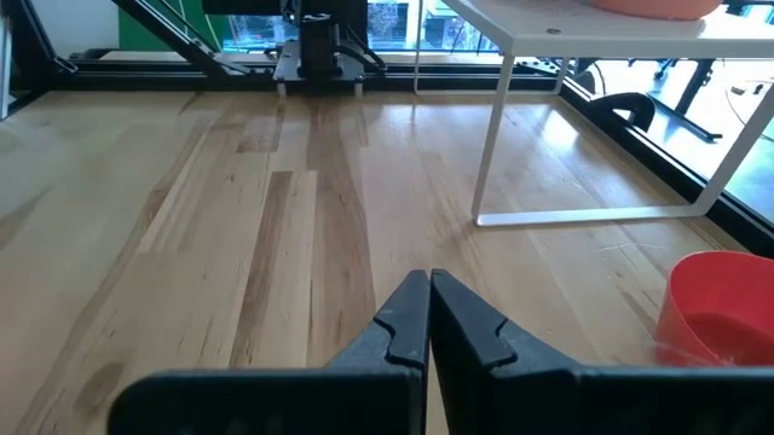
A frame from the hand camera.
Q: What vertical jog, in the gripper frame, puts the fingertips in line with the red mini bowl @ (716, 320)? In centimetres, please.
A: 10.0cm down
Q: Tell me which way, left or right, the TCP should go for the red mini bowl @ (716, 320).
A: right
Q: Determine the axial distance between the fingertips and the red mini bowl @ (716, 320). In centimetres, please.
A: about 12.5cm
